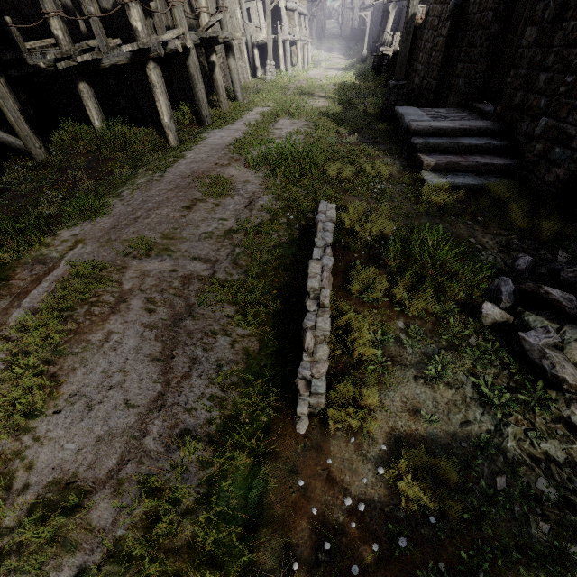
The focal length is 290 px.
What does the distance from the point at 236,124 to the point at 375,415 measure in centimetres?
1067

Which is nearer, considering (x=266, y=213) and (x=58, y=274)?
(x=58, y=274)

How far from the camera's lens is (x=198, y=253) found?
4.83 metres

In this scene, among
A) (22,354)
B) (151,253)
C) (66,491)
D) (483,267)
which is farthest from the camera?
(151,253)

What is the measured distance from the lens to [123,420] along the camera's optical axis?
2.90 meters

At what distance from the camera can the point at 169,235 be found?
5.28m

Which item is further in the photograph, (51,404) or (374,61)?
(374,61)

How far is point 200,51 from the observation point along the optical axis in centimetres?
1484

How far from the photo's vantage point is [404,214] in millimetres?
5988

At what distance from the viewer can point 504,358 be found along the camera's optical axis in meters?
3.53

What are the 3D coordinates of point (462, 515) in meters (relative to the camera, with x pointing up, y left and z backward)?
(-1.94, -1.49, -2.47)

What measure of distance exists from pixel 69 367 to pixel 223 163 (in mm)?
6064

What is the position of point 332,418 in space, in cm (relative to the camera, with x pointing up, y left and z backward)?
(-139, -47, -308)

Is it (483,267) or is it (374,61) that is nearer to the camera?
(483,267)

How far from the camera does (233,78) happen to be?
13.9 meters

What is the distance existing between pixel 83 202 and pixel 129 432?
17.9ft

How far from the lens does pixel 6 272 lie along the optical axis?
4750mm

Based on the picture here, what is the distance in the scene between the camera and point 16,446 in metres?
2.80

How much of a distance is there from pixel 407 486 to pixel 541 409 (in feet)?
5.83

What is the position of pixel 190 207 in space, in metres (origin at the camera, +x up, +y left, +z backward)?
(1.68, 2.03, -6.00)

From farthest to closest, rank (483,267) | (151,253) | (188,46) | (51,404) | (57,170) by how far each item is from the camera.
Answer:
(188,46), (57,170), (151,253), (483,267), (51,404)

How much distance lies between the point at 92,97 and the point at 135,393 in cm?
1025

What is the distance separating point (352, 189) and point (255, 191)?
7.33 ft
